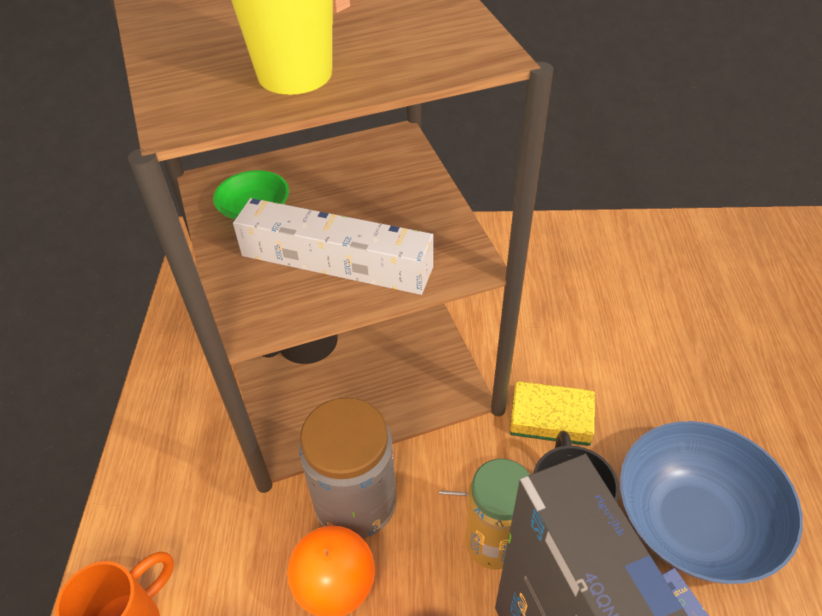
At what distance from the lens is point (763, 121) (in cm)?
228.2

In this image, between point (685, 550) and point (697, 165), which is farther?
point (697, 165)

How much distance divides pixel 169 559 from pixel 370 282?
1.081ft

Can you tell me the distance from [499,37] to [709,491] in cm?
52.9

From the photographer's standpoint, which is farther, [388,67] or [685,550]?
[685,550]

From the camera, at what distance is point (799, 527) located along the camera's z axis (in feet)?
2.29

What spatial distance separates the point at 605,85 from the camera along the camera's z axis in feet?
7.99

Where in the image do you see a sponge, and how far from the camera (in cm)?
(552, 412), 81.9 cm

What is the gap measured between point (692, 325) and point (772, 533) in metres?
0.29

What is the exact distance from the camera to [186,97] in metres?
0.50

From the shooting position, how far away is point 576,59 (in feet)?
8.37

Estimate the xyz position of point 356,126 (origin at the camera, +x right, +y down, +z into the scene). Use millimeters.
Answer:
(-175, -584, 2315)

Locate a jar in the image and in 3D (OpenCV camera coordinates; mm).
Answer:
(349, 465), at (-55, 143, 651)

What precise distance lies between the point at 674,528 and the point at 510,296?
30.6 centimetres

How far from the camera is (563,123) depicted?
7.543ft

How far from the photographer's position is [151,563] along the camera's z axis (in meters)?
0.67

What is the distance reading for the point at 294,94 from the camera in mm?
503

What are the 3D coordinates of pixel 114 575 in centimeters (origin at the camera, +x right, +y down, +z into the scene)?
(-28.0, 25.2, 67.9)

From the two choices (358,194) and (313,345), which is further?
(313,345)
